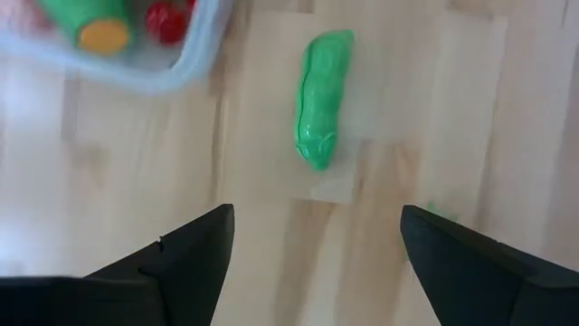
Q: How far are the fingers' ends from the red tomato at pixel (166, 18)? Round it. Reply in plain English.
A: Right now, the red tomato at pixel (166, 18) is 7 inches from the gripper tips.
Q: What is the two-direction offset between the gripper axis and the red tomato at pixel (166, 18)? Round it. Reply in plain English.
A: In the tool frame, pointing the fingers straight at the red tomato at pixel (166, 18) calls for a shift of 4 inches left and 3 inches up.
